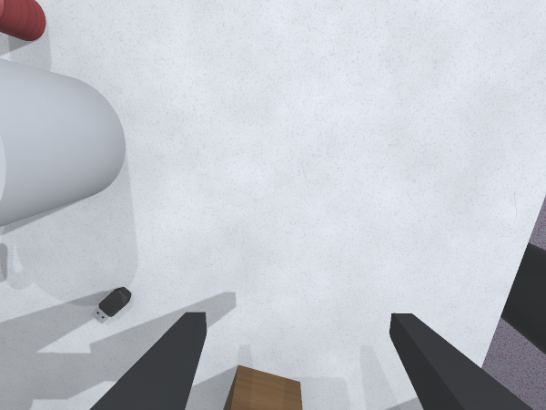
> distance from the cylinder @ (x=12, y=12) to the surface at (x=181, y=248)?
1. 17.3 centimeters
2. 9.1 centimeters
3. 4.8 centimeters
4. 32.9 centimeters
1
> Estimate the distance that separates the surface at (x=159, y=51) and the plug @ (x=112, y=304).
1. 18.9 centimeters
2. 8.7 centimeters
1
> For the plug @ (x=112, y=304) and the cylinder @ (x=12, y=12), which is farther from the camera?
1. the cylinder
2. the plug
2
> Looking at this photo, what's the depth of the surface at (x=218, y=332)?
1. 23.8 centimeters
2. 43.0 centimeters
1
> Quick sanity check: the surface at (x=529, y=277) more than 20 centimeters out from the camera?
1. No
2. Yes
2
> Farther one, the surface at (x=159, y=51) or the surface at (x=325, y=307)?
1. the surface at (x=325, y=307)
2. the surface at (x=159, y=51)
1
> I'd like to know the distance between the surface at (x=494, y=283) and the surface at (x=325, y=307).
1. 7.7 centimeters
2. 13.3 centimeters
2
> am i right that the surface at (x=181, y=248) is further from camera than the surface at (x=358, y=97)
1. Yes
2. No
1
